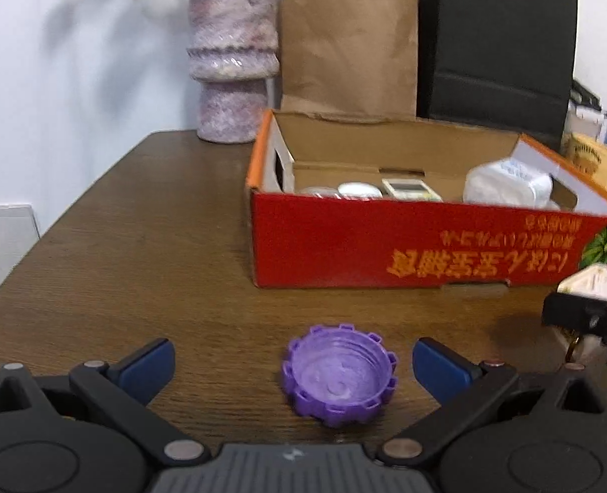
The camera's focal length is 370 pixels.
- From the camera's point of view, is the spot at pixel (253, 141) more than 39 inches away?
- Nope.
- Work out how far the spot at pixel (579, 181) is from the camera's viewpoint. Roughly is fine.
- Around 12 inches.
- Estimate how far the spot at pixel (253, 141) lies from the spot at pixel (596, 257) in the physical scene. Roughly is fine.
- Around 18 inches.
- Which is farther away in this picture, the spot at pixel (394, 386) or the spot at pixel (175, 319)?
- The spot at pixel (175, 319).
